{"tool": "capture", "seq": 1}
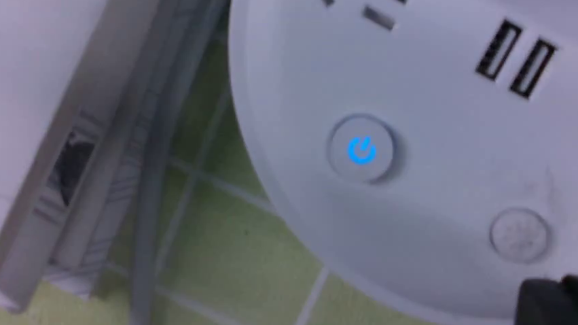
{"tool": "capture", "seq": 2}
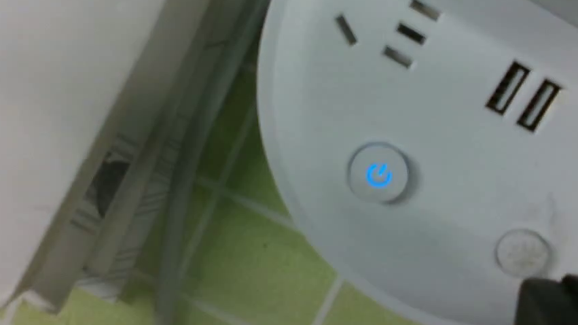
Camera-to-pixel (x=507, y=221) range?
6.0 in
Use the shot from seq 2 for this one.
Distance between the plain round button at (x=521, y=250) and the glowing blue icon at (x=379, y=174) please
1.6 in
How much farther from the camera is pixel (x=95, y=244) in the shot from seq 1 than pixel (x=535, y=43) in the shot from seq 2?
1.8 in
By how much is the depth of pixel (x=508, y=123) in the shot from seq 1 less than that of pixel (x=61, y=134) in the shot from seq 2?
0.9 in
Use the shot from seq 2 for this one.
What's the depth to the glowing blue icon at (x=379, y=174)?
6.0 in
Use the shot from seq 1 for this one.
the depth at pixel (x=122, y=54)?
6.0 in
